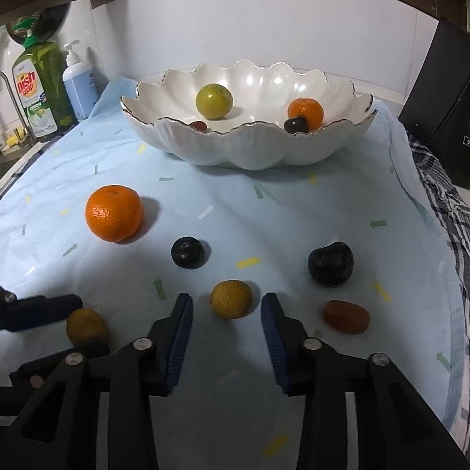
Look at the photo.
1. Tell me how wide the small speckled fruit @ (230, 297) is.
1 in.
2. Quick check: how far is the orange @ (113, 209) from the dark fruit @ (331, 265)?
6 in.
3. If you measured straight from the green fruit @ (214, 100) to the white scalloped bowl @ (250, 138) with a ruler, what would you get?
6 in.
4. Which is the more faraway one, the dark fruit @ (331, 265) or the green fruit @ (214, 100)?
The green fruit.
